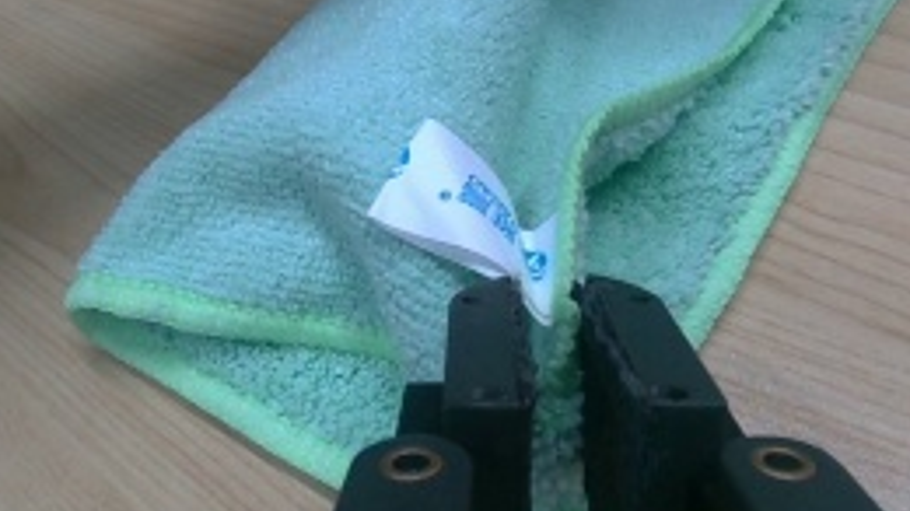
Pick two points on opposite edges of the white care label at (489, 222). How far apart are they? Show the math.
Physical span: about 2.8 cm
Edges: (397, 167), (550, 259)
Apparent span = sqrt((550 - 397)^2 + (259 - 167)^2) = 179 px
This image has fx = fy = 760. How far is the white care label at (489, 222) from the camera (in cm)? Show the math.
Depth = focal length * physical span / apparent span = 760 * 2.8 / 179 = 11.9 cm
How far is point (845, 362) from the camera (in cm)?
12.5
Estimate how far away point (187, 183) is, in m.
0.136
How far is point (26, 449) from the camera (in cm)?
14.3
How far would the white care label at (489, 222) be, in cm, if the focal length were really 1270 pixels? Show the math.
Depth = focal length * physical span / apparent span = 1270 * 2.8 / 179 = 19.9 cm
